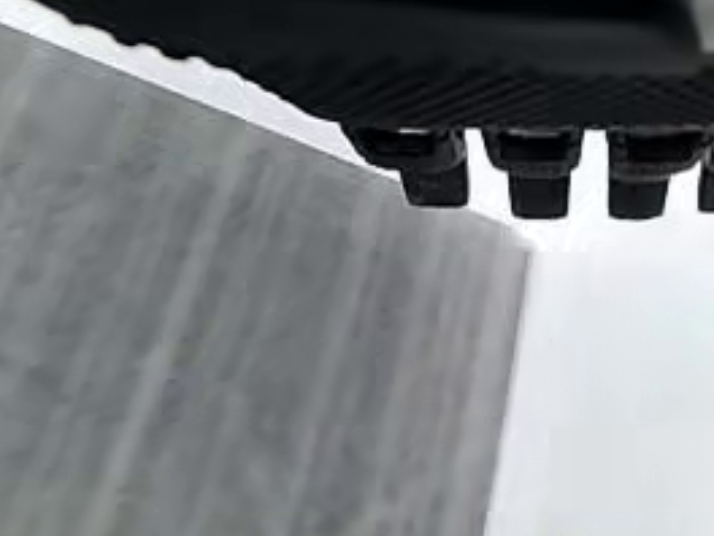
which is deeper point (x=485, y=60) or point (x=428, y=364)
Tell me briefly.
It's point (x=428, y=364).
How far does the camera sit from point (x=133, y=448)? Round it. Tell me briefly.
Looks like 0.63 metres.
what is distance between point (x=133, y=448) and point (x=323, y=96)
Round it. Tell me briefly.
0.59 metres or so.
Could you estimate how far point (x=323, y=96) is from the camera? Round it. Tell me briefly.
About 0.08 metres.
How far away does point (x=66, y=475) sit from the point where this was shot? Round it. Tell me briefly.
It's about 0.62 metres away.
